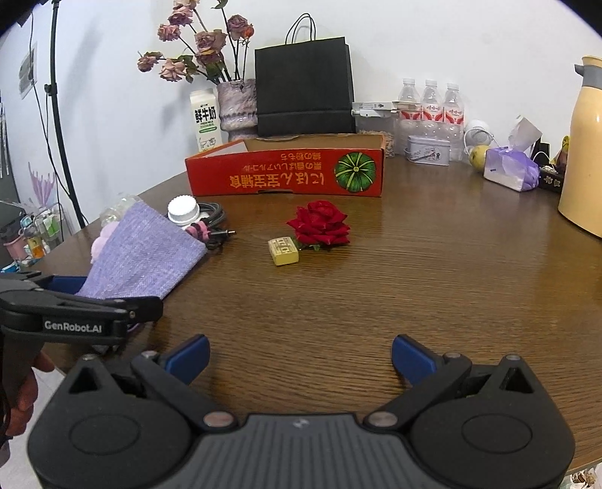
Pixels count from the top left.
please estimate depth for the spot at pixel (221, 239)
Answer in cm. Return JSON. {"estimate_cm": 29.1}
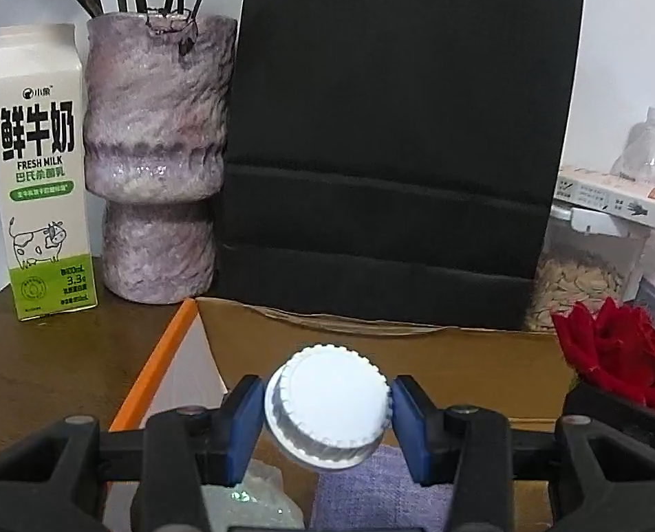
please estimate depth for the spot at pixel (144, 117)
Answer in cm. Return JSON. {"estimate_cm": 35.2}
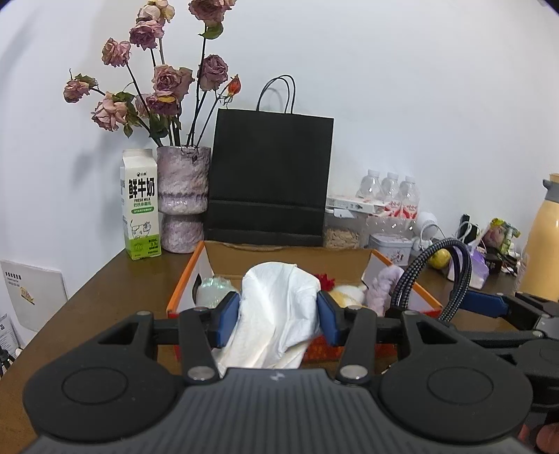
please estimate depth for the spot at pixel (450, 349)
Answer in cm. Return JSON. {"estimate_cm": 6.0}
